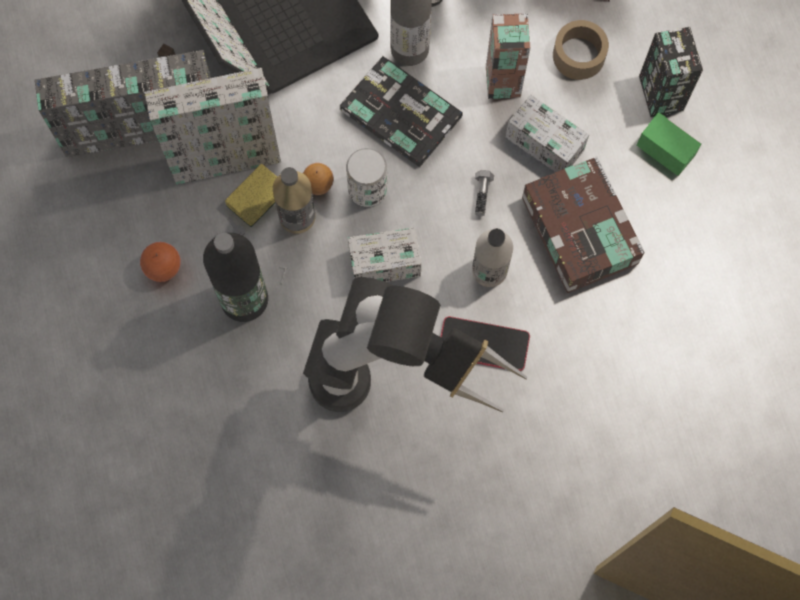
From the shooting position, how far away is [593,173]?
2.47 meters

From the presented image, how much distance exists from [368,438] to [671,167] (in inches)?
29.95

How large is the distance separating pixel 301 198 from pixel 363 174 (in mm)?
129

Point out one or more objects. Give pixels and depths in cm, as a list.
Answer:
- block (668,144): 250.3 cm
- box (214,126): 234.3 cm

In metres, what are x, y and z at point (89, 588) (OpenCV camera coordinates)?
(-0.531, 0.493, 2.320)

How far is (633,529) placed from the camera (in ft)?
7.72

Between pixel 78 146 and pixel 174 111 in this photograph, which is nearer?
pixel 174 111

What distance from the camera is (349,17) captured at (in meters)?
2.63

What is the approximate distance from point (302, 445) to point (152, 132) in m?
0.65

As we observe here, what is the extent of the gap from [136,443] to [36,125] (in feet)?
2.14

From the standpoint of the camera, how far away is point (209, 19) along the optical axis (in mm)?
2478

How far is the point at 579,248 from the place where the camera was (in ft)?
7.98

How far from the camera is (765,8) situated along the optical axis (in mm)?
2651

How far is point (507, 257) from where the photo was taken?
235.9 centimetres

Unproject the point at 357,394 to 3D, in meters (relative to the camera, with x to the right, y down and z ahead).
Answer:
(-0.075, 0.166, 2.385)

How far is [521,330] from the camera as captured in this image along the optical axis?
2448 millimetres

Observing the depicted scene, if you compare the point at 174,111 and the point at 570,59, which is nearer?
the point at 174,111
